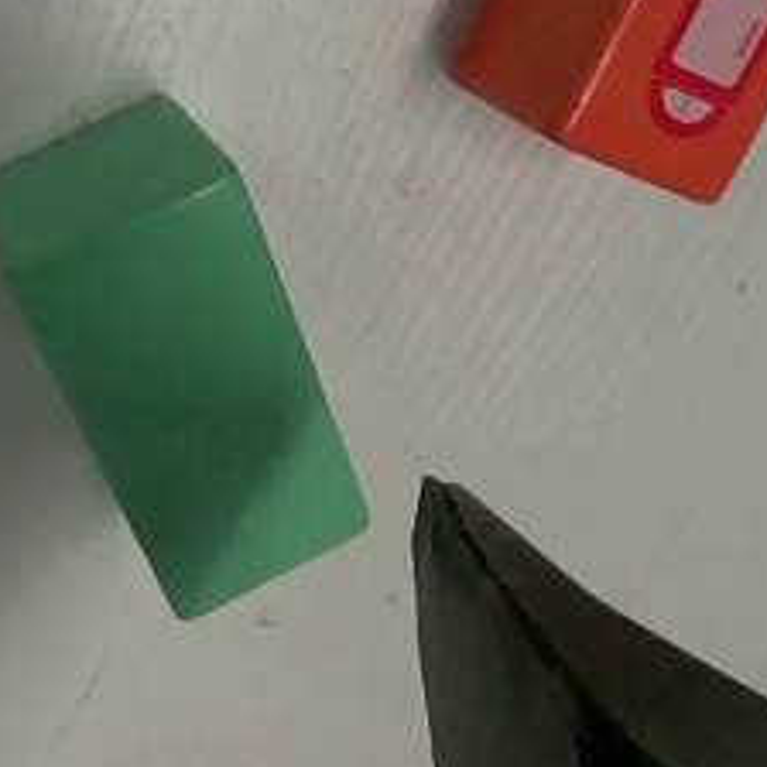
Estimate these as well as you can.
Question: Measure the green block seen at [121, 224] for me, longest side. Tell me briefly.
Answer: The actual length of the green block seen at [121, 224] is close to 2.5 in.

